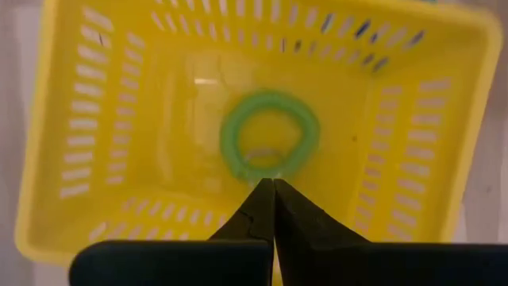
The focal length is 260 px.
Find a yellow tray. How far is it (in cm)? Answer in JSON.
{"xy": [71, 159], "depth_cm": 10.3}
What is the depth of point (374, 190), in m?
0.133
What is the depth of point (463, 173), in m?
0.092
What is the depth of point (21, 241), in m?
0.091
